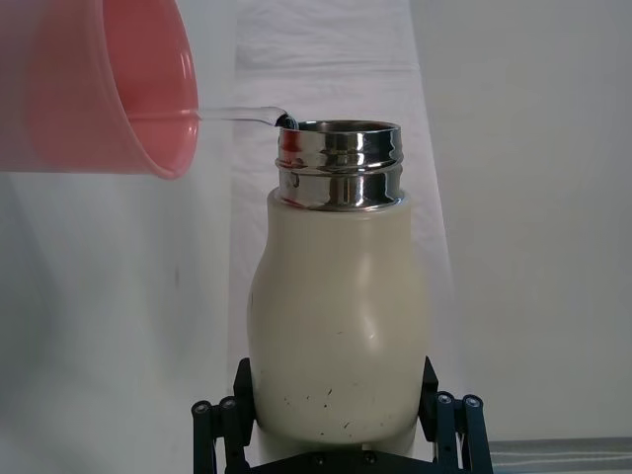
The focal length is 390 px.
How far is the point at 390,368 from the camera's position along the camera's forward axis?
0.438ft

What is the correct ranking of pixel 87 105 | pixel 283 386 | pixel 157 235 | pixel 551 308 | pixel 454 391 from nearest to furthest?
pixel 87 105 < pixel 283 386 < pixel 157 235 < pixel 454 391 < pixel 551 308

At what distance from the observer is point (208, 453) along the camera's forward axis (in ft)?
0.446

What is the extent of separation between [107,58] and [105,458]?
21.7 centimetres

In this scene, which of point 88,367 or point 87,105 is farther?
point 88,367

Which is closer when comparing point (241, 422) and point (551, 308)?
point (241, 422)

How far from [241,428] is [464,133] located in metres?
0.873

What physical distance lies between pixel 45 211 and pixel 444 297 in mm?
483

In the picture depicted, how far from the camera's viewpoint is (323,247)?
0.122 meters

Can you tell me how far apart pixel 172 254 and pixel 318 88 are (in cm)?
44.2

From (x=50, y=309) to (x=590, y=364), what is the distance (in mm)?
862

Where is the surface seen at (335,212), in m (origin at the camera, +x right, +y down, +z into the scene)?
(0.005, -0.009, 0.120)

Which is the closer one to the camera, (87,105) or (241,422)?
(87,105)

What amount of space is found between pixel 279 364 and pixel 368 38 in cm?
68.8

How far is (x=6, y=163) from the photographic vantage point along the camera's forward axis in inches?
4.62

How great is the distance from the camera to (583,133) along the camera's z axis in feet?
2.676

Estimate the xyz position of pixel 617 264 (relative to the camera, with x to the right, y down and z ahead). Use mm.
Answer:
(597, 42, 770)

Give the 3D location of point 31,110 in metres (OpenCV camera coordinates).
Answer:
(-0.073, -0.034, 0.098)

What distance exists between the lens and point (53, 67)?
9.1 centimetres

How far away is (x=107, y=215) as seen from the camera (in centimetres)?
23.3

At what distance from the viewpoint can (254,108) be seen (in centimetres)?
64.7

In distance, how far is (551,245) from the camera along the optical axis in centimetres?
79.1

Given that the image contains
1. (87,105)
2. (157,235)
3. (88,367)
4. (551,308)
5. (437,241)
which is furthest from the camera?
(551,308)
